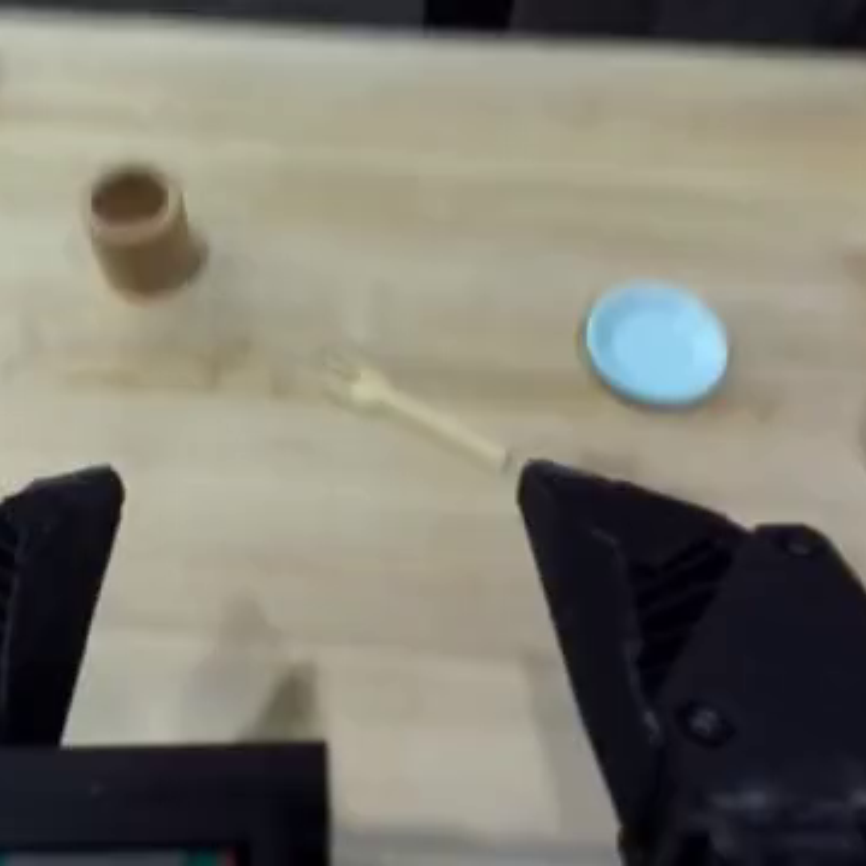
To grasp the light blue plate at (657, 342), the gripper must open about 85 mm.
